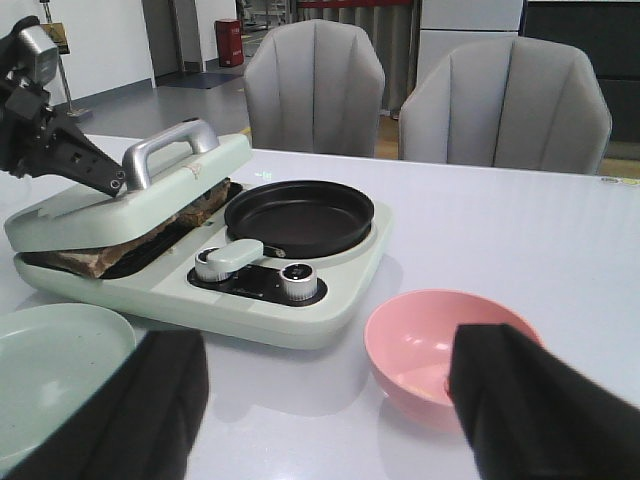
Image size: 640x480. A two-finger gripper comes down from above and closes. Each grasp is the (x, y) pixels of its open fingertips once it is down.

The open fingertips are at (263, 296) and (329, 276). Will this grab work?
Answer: Yes

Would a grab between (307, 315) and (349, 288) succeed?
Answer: No

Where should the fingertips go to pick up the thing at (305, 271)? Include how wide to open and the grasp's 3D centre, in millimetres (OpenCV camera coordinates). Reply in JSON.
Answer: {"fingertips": [[268, 288], [328, 286]], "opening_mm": 52, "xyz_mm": [-16, 51, 426]}

